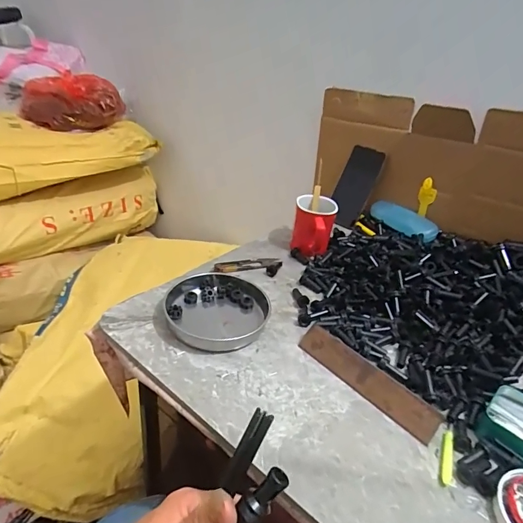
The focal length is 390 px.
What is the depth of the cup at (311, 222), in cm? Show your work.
Edge pixels: (320, 195), (312, 256)
Actual span ≈ 11.0 cm
Span in the image = sqrt((320 - 312)^2 + (256 - 195)^2) = 62 px
Depth = focal length * actual span / span in the image = 390 * 11.0 / 62 = 69.2 cm
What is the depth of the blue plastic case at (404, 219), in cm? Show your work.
Edge pixels: (371, 204), (437, 236)
Actual span ≈ 14.5 cm
Span in the image = sqrt((437 - 371)^2 + (236 - 204)^2) = 73 px
Depth = focal length * actual span / span in the image = 390 * 14.5 / 73 = 77.5 cm
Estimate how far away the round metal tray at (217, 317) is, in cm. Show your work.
Edge pixels: (164, 312), (270, 312)
Actual span ≈ 14.6 cm
Span in the image = 270 - 164 = 106 px
Depth = focal length * actual span / span in the image = 390 * 14.6 / 106 = 53.7 cm
